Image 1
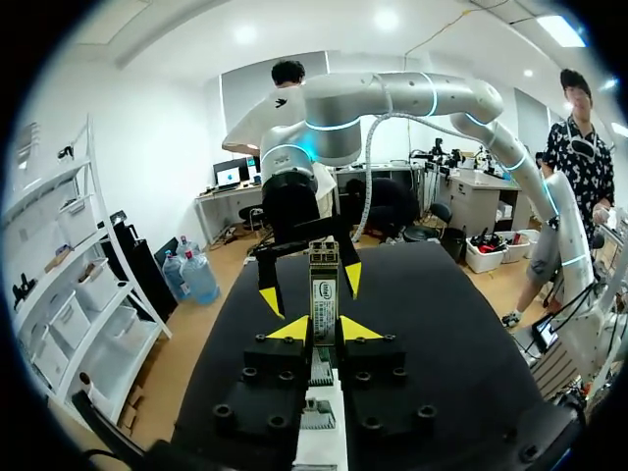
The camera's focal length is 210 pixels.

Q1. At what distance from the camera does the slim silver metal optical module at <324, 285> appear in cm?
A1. ~10.6 centimeters

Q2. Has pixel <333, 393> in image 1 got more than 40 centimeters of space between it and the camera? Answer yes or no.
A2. no

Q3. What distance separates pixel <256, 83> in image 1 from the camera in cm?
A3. ~228.2 centimeters

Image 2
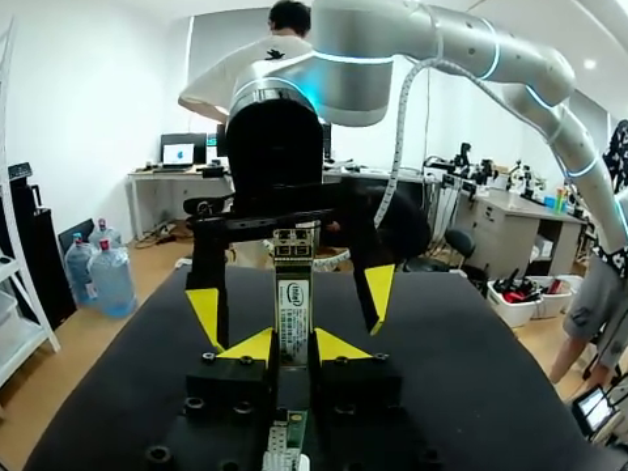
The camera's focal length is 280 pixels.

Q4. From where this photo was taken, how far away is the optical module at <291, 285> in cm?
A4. ~10.8 centimeters

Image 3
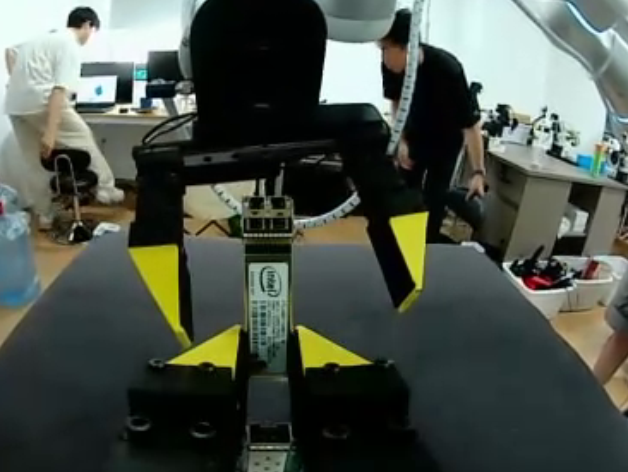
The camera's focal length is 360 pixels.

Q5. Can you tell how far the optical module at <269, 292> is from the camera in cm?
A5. ~12.5 centimeters

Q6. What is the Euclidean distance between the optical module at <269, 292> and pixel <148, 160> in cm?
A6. ~9.3 centimeters

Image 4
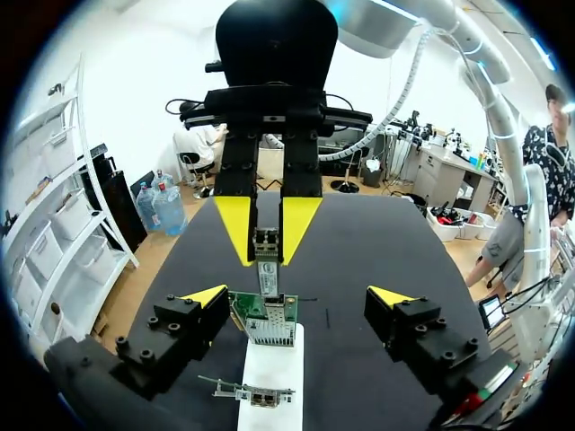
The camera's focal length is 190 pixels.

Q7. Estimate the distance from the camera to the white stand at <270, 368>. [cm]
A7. ~19.6 centimeters

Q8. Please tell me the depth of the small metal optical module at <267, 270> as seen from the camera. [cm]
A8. ~11.0 centimeters

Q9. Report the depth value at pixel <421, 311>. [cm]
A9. ~6.6 centimeters

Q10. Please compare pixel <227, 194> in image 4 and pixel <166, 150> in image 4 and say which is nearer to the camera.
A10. pixel <227, 194> in image 4

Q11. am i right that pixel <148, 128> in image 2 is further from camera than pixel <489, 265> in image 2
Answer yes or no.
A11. yes

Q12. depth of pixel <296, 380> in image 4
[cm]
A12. ~18.4 centimeters

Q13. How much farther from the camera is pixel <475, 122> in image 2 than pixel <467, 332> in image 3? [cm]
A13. 212.8 centimeters

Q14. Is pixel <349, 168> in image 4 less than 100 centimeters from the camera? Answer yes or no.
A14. no

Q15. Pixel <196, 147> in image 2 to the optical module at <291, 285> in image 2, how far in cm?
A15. ~300.6 centimeters

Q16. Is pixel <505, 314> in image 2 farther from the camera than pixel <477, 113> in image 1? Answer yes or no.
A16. yes

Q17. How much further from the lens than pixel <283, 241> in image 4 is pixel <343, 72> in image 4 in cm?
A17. ~192.5 centimeters

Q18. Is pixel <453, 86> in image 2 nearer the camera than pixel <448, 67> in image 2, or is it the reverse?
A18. pixel <448, 67> in image 2

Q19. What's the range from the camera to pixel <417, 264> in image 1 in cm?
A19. ~57.0 centimeters

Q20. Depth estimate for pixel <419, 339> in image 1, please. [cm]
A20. ~34.9 centimeters

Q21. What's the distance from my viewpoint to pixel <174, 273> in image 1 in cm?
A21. ~152.2 centimeters

